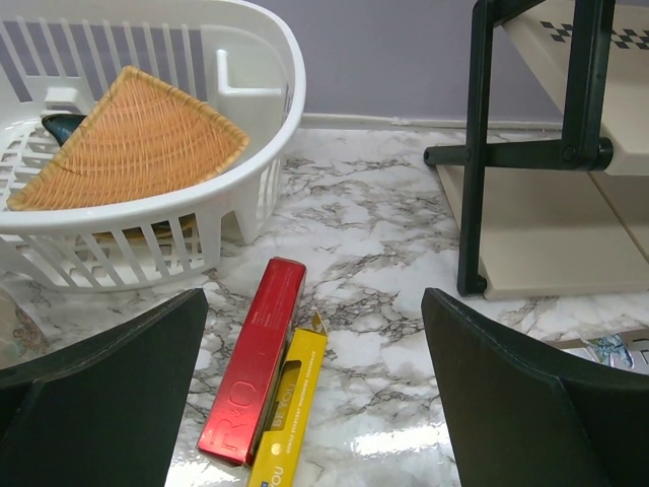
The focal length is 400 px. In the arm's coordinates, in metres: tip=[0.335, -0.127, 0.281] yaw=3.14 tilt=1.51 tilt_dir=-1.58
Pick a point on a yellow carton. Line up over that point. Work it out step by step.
Yellow carton: at (278, 451)
Spot straight below the gripper: (281, 429)
Error right in the picture ≈ -0.002 m
Error up in the picture ≈ -0.017 m
Picture right, in the arm's axes = (cos(yaw), sin(yaw)) = (cos(3.14), sin(3.14)) = (-1.000, 0.002)
Picture up, in the arm's axes = (-sin(yaw), cos(yaw)) = (-0.002, -1.000)
Move = error right * picture right + error up * picture up = -0.002 * (-1.000, 0.002) + (-0.017) * (-0.002, -1.000) = (0.002, 0.017) m
Target = tip + move = (0.335, -0.127) + (0.002, 0.017) = (0.337, -0.110) m
Length of the move = sqrt(0.002^2 + 0.017^2) = 0.017 m
Lined up before moving (within 0.02 m)? 0.017 < 0.02, so yes
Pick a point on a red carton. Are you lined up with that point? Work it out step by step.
Red carton: at (230, 433)
Spot straight below the gripper: (281, 429)
Error right in the picture ≈ -0.040 m
Error up in the picture ≈ -0.006 m
Picture right, in the arm's axes = (cos(yaw), sin(yaw)) = (cos(3.14), sin(3.14)) = (-1.000, 0.002)
Picture up, in the arm's axes = (-sin(yaw), cos(yaw)) = (-0.002, -1.000)
Move = error right * picture right + error up * picture up = -0.040 * (-1.000, 0.002) + (-0.006) * (-0.002, -1.000) = (0.040, 0.006) m
Target = tip + move = (0.335, -0.127) + (0.040, 0.006) = (0.375, -0.121) m
Length of the move = sqrt(0.040^2 + 0.006^2) = 0.040 m
Lined up (within 0.02 m)? 0.040 >= 0.02, so no
